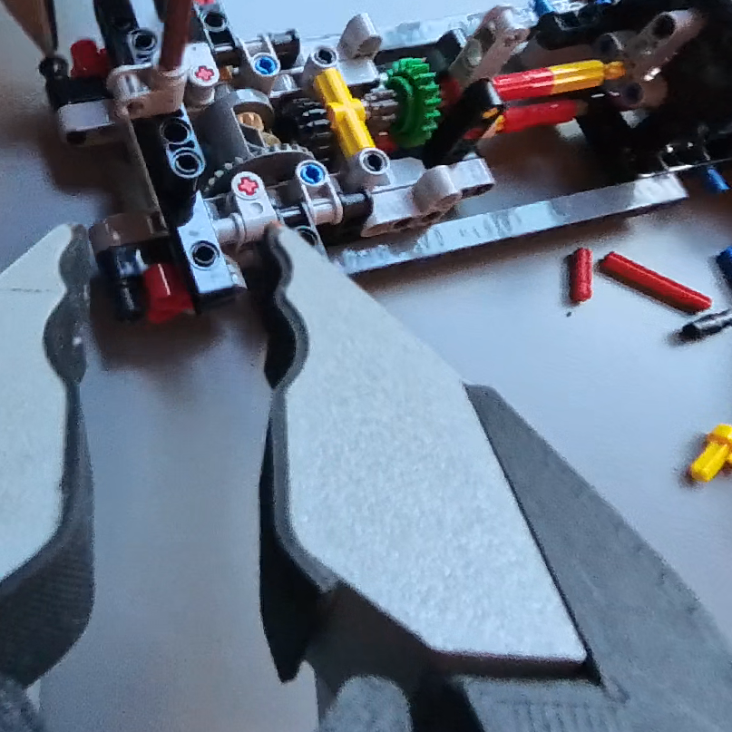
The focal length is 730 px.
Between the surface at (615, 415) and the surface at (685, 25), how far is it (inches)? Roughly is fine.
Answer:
4 inches
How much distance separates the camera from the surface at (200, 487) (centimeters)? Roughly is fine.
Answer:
16 centimeters
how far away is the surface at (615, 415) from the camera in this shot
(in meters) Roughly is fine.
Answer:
0.21 meters
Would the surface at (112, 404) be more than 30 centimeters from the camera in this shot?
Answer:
no
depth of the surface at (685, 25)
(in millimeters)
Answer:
200 millimeters
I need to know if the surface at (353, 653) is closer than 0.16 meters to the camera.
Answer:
yes
